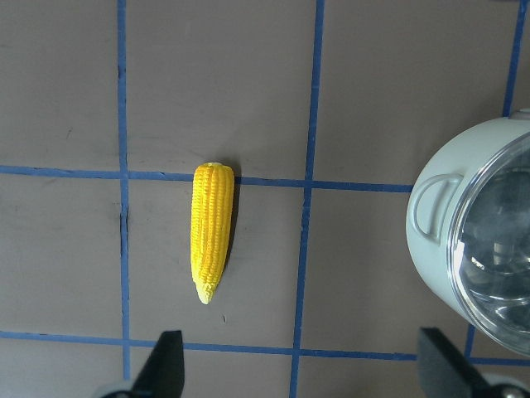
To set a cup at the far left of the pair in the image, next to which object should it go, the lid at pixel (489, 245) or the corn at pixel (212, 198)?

the corn

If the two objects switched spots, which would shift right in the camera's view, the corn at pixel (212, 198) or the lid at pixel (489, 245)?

the corn

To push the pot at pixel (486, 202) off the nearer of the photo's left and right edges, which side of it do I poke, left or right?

left

